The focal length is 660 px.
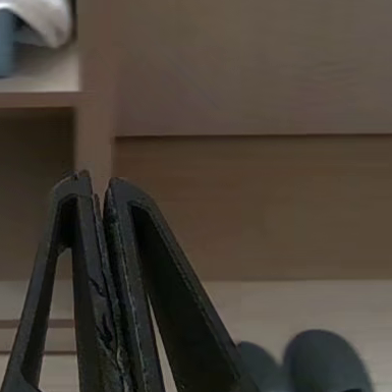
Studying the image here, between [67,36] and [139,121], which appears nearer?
[67,36]

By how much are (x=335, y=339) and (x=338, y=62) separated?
558mm

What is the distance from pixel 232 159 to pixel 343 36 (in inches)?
11.38

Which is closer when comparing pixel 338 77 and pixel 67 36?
pixel 67 36

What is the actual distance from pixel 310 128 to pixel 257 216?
0.282 meters

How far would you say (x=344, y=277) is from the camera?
43.47 inches

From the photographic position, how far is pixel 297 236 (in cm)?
115.9

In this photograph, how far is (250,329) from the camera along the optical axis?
99.5 centimetres

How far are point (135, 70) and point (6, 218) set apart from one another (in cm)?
40.0

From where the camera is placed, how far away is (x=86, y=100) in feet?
2.175

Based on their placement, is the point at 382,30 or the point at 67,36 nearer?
the point at 67,36

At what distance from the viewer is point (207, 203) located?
119.5 cm

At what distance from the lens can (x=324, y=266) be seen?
1114 mm

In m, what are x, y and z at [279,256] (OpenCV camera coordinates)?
(0.128, 0.098, 1.121)

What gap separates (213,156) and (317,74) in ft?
0.792

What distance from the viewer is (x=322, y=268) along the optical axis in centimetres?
111.4

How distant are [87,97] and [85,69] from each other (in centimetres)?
3.0

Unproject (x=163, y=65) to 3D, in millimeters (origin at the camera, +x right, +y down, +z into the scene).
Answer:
(-66, -241, 1241)

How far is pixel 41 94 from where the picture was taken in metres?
0.655

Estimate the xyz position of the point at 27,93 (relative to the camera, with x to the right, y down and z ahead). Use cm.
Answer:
(-17.2, -10.5, 65.1)

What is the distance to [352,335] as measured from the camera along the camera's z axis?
101.7 centimetres
